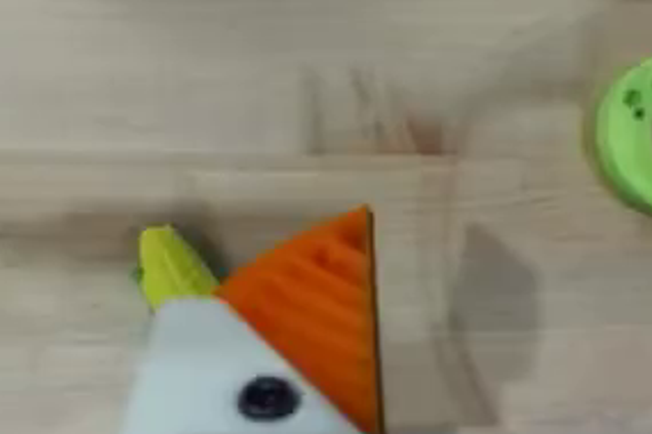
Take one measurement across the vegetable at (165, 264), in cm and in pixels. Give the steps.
Real size ~ 3.0 cm
Opposite edges: (137, 273), (201, 255)
Size in the image = sqrt((201 - 137)**2 + (273 - 255)**2) = 66 px
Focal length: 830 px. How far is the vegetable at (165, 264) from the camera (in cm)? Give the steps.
Depth = focal length * real size / size in the image = 830 * 3.0 / 66 = 37.7 cm
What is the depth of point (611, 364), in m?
0.445
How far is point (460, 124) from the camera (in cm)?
44.1
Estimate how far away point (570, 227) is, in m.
0.448
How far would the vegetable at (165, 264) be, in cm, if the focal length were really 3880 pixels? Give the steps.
Depth = focal length * real size / size in the image = 3880 * 3.0 / 66 = 176.4 cm
